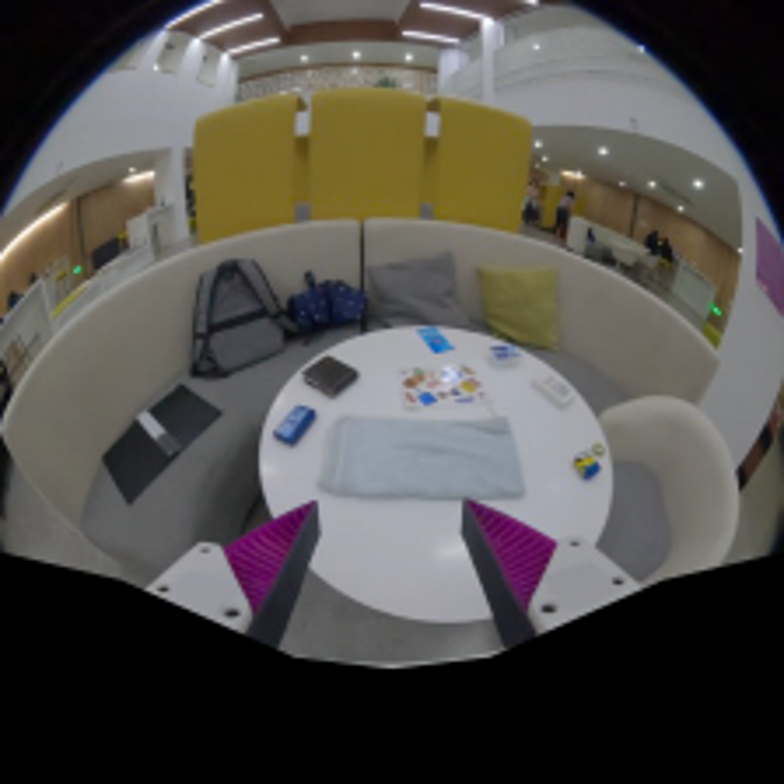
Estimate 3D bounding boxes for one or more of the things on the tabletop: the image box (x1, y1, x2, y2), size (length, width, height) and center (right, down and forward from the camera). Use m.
- light blue towel: [318, 416, 525, 500], [0.387, 0.184, 0.020], [0.061, 0.123, 0.590] m
- blue box: [273, 406, 315, 444], [0.094, 0.048, 0.025], [-0.202, 0.075, 0.624] m

